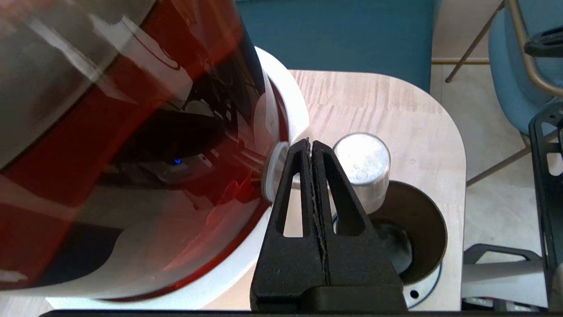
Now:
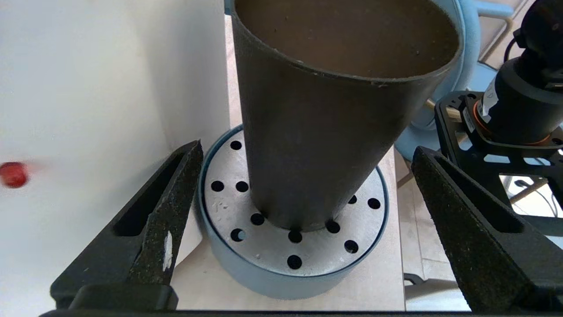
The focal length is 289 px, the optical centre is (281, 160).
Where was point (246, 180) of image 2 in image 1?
hidden
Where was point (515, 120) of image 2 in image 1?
out of view
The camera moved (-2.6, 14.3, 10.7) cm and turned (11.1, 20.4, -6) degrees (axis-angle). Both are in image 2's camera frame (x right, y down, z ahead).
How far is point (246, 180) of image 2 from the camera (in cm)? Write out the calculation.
Same point in image 1: hidden, so can't triangulate
Depth ~ 18.3 cm
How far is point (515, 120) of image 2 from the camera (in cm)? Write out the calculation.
Same point in image 1: out of view, so can't triangulate
Depth ~ 32.0 cm
